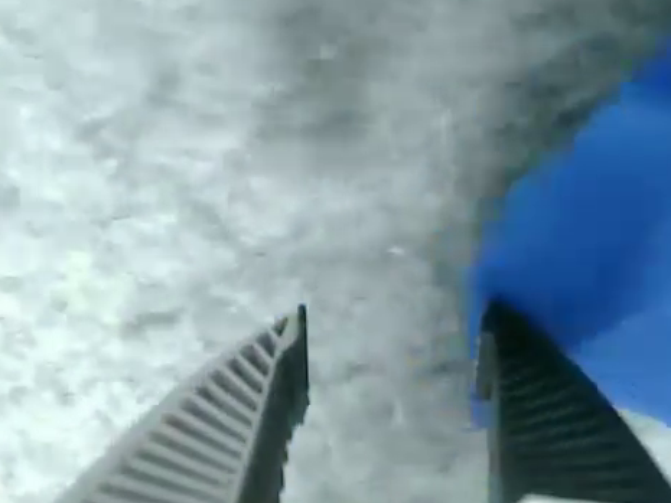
Between the spot at column 520, row 448 and the spot at column 67, row 252, which is nearer the lens?
Answer:
The spot at column 520, row 448, it seems.
Find the depth of the spot at column 270, row 339. (Unit: centimeters)
Answer:
About 12 centimetres from the camera.
depth check: the spot at column 322, row 6 vs the spot at column 205, row 434, which is farther
Answer:
I'd go with the spot at column 322, row 6.
